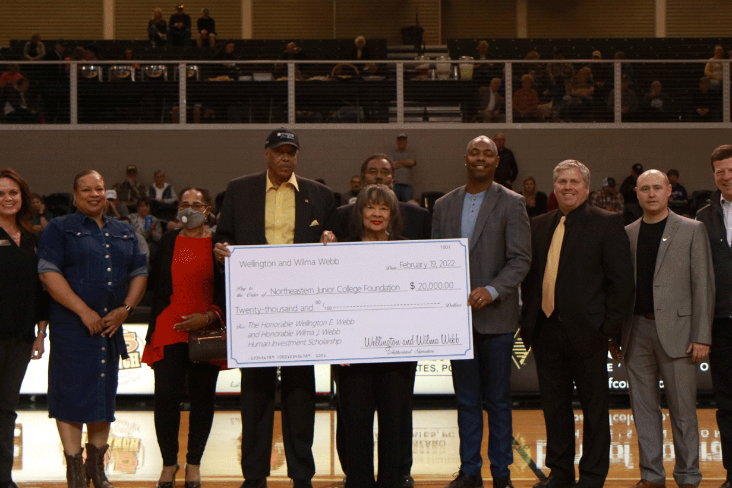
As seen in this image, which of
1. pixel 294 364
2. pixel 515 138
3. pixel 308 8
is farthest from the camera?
pixel 308 8

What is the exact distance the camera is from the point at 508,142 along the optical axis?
50.5 feet

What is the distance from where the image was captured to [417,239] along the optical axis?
473 centimetres

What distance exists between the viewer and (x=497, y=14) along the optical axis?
66.0ft

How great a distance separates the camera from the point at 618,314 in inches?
180

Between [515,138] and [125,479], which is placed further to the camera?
[515,138]

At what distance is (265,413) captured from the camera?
4.71 meters

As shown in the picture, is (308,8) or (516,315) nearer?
(516,315)

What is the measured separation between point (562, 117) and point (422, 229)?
35.8ft

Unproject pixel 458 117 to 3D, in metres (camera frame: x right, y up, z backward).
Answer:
(1.59, 2.15, -15.46)

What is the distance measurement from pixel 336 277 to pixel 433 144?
1100cm

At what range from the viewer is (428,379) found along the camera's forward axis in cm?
824

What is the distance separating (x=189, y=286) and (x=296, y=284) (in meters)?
0.63

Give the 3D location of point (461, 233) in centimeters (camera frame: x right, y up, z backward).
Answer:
(51, 6, -482)

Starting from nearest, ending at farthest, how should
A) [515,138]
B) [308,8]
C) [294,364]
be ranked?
[294,364] → [515,138] → [308,8]

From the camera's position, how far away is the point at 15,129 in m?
15.5

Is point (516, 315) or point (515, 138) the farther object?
point (515, 138)

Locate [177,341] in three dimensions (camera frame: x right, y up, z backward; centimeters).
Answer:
(-100, -52, -482)

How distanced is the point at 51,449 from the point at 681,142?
12326mm

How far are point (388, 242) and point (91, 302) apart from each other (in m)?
1.60

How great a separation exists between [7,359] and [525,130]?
11814 millimetres

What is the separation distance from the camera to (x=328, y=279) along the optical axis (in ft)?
15.2

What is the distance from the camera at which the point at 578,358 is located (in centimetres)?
467
